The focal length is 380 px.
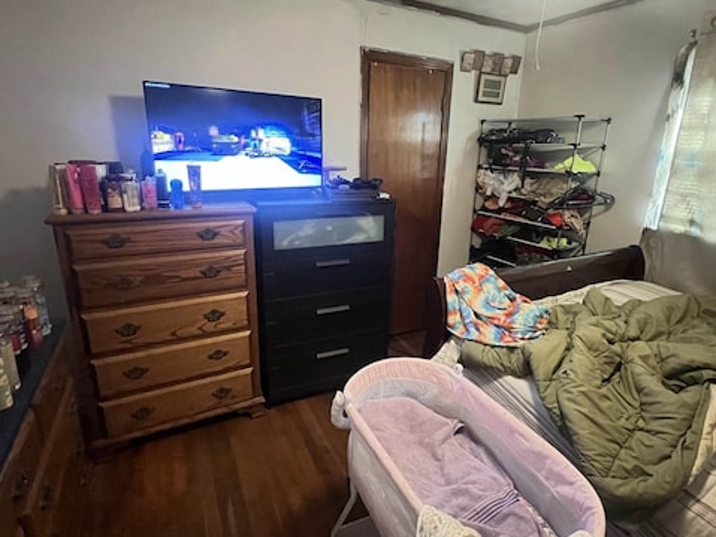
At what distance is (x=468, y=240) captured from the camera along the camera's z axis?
9.95 feet

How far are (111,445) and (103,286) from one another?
2.39 feet

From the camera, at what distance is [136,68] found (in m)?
1.82

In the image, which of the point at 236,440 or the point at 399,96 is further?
the point at 399,96

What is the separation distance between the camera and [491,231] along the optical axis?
2.79 m

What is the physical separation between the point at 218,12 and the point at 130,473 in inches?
86.4

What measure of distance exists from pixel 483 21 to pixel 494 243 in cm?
154

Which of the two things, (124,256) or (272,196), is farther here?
(272,196)

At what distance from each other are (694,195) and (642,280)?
21.5 inches

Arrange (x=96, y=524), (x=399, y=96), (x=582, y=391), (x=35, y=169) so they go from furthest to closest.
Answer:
(x=399, y=96), (x=35, y=169), (x=96, y=524), (x=582, y=391)

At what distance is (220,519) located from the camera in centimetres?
150

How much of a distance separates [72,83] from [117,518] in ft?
6.04

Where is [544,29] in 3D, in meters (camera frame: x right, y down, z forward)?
(1.33, -1.71, 2.60)

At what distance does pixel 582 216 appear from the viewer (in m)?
2.48

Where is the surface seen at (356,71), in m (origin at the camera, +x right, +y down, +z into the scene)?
(0.00, -1.22, 2.28)

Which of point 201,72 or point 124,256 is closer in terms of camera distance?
point 124,256

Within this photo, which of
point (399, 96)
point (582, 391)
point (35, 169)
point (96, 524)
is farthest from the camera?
point (399, 96)

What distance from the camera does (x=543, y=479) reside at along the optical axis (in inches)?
36.8

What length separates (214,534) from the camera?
144cm

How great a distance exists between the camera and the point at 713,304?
1.64 metres

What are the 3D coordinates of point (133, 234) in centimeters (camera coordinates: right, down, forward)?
(-90, -15, 156)

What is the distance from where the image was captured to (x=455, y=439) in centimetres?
119

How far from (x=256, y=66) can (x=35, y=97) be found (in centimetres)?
100
